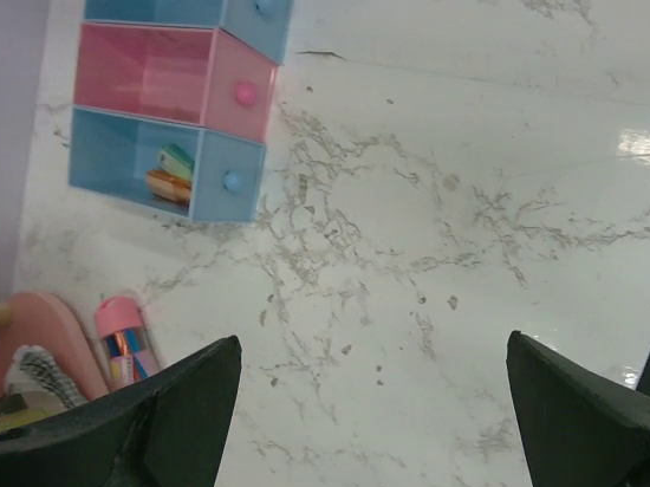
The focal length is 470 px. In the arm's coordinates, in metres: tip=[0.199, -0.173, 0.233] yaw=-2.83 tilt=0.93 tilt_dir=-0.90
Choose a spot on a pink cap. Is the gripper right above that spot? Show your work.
Pink cap: at (118, 313)
Going straight down, the gripper lands at: (500, 301)
Offset right in the image: about -0.380 m
Offset up in the image: about -0.017 m
Image right, in the arm's axes = (cos(yaw), sin(yaw)) = (cos(-2.83), sin(-2.83)) = (-0.952, -0.307)
Image up, in the arm's axes = (-sin(yaw), cos(yaw)) = (0.307, -0.952)
Move = offset right * image right + offset up * image up = -0.380 * (-0.952, -0.307) + (-0.017) * (0.307, -0.952) = (0.357, 0.133) m
Target = tip + move = (0.199, -0.173) + (0.357, 0.133) = (0.556, -0.040) m
Distance to move = sqrt(0.357^2 + 0.133^2) = 0.381 m
Lined up (within 0.02 m)? 0.381 >= 0.02, so no
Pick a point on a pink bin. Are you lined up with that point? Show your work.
Pink bin: at (184, 71)
Going straight down, the gripper lands at: (500, 301)
Offset right in the image: about -0.303 m
Offset up in the image: about 0.225 m
Image right, in the arm's axes = (cos(yaw), sin(yaw)) = (cos(-2.83), sin(-2.83)) = (-0.952, -0.307)
Image up, in the arm's axes = (-sin(yaw), cos(yaw)) = (0.307, -0.952)
Move = offset right * image right + offset up * image up = -0.303 * (-0.952, -0.307) + 0.225 * (0.307, -0.952) = (0.358, -0.121) m
Target = tip + move = (0.199, -0.173) + (0.358, -0.121) = (0.557, -0.294) m
Distance to move = sqrt(0.358^2 + (-0.121)^2) = 0.378 m
Lined up (within 0.02 m)? 0.378 >= 0.02, so no
